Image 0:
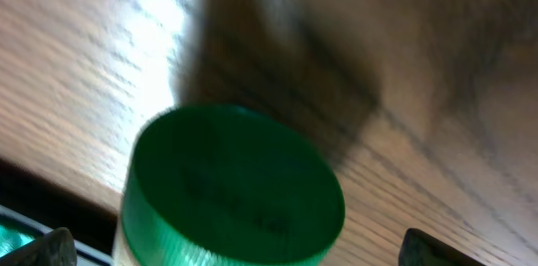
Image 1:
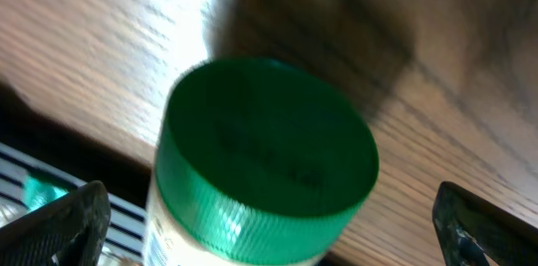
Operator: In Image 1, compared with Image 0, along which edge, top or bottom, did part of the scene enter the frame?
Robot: bottom
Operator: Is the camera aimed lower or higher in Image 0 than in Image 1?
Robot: higher
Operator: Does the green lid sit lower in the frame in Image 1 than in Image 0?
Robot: no
